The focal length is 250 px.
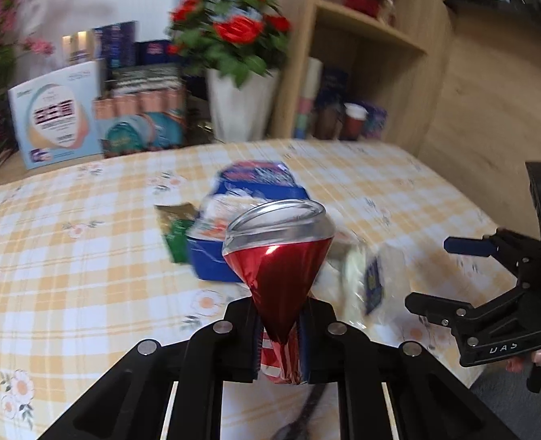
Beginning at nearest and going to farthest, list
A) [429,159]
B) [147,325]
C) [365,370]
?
[365,370]
[147,325]
[429,159]

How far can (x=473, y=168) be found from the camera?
573 millimetres

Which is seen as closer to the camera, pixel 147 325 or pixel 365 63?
pixel 147 325

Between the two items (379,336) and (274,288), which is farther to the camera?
(379,336)

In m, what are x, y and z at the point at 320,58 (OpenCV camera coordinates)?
(0.182, -0.597, 0.764)

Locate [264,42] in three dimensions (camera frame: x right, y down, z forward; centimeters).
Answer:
(-1.6, -36.2, 41.4)

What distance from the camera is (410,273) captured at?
0.961ft

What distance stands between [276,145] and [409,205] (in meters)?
0.316

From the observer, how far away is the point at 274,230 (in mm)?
90

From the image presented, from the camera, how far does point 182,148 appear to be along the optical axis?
50.9 cm

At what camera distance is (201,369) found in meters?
0.056

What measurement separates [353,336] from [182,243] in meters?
0.237

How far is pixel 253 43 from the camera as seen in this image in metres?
0.403

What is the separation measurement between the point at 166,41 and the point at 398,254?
0.753m

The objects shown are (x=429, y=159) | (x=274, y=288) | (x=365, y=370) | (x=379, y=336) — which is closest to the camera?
(x=365, y=370)

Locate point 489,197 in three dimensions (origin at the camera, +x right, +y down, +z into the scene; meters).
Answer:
(0.661, -0.066, 0.532)

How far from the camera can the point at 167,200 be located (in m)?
0.347

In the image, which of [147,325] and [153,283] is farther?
[153,283]

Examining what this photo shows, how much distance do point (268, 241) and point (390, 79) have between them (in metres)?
0.868

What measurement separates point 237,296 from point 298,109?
0.495 metres

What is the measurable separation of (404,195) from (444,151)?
414 millimetres

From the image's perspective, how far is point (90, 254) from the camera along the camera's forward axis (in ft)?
0.813

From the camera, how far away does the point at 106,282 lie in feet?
0.736
